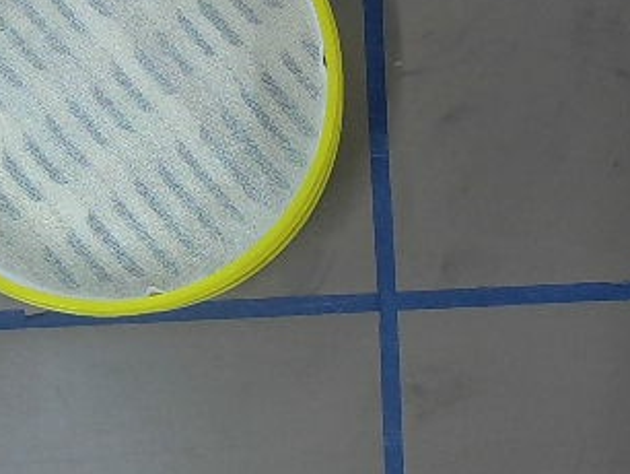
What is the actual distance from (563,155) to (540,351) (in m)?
0.104

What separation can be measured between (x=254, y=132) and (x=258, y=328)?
102mm

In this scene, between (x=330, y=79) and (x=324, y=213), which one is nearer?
(x=330, y=79)

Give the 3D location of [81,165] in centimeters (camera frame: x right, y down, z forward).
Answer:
(-11.8, -3.6, 48.8)

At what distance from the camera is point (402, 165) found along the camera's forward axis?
1.642 ft

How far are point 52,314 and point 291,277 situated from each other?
126 mm

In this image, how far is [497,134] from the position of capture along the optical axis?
1.636 ft

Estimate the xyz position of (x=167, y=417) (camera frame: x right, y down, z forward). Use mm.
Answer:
(-77, 95, 504)

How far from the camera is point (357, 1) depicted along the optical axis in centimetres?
50.2

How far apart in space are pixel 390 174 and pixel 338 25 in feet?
0.271

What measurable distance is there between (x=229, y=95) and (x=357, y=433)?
0.614ft

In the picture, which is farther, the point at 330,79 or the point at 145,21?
the point at 145,21

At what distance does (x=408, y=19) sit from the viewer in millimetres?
501

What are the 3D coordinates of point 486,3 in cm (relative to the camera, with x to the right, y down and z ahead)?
(9.1, -12.4, 50.0)

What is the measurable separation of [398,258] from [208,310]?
103mm

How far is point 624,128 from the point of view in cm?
49.6

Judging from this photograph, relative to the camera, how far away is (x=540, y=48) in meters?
0.498

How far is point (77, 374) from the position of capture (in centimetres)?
50.6

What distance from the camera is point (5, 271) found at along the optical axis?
46.6 cm

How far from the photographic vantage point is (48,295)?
0.457 m
